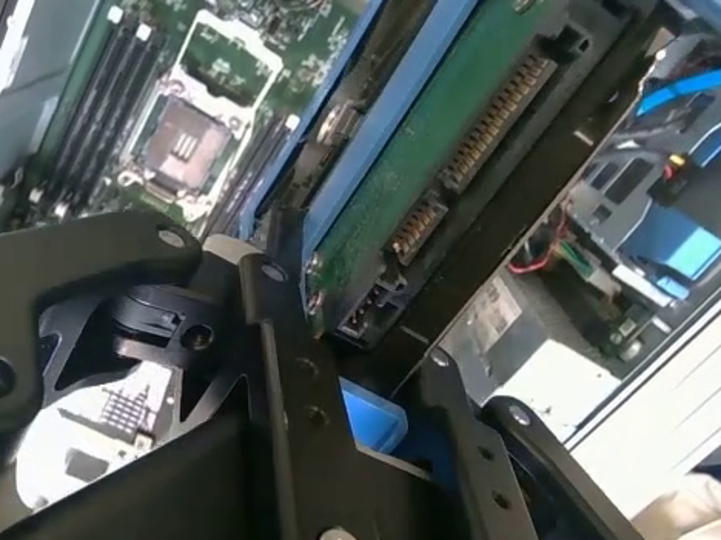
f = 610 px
the spot at (564, 403) camera range	400 millimeters
the spot at (375, 103) z distance from camera	149 millimeters
the spot at (661, 19) depth (from camera)	96 millimeters
the spot at (259, 353) ↔ the spot at (612, 65) distance	71 millimeters
the spot at (478, 210) range from camera	108 millimeters
camera depth of the spot at (612, 65)	99 millimeters
